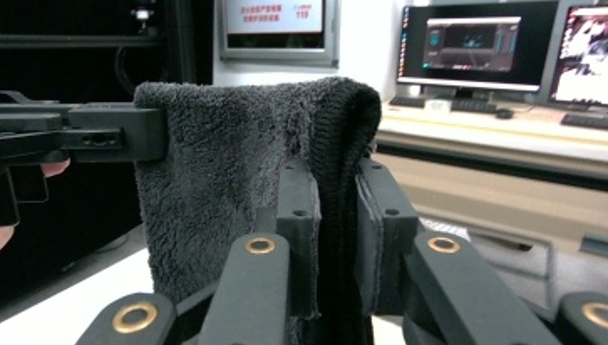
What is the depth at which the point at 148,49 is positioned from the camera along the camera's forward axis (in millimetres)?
1565

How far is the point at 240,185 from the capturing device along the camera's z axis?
0.469 feet

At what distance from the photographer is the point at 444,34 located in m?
1.65

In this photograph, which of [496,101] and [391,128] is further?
[496,101]

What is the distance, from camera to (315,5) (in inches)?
56.98

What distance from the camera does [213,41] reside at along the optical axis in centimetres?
155.4

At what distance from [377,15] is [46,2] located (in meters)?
1.25

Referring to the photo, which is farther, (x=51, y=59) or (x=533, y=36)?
(x=533, y=36)

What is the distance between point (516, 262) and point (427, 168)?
2.521 ft

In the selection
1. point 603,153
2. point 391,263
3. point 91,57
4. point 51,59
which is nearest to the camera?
point 391,263

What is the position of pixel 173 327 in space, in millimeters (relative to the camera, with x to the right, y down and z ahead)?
(-19, 23, 54)

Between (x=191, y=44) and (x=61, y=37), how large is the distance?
1.589 ft

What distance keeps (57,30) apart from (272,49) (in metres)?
0.81

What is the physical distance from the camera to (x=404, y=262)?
77mm

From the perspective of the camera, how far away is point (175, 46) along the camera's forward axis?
4.930 ft

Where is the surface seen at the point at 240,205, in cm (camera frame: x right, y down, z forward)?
(-2.5, 1.3, 14.3)

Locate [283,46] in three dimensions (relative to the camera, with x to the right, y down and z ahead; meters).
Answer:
(-0.088, -0.555, 1.581)

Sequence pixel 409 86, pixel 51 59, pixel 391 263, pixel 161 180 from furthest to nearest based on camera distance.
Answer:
pixel 409 86 → pixel 51 59 → pixel 161 180 → pixel 391 263

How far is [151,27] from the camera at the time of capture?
147.9 centimetres

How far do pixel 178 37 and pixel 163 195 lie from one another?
1499 mm

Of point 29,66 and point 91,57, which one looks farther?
point 91,57

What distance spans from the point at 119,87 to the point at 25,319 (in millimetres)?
1162

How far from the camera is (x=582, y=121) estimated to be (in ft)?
4.24
